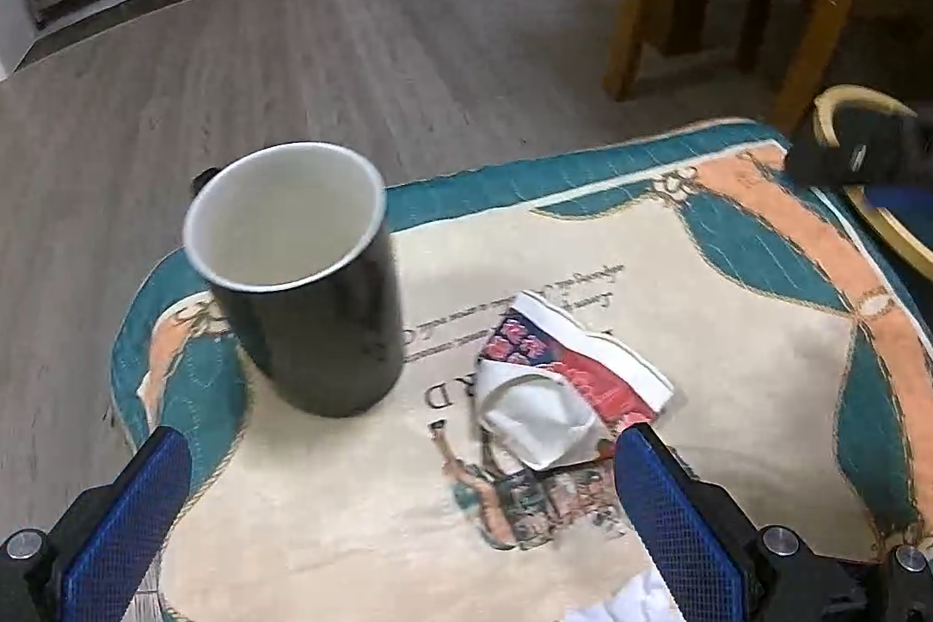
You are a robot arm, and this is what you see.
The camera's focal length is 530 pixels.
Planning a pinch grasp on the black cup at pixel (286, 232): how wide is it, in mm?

72 millimeters

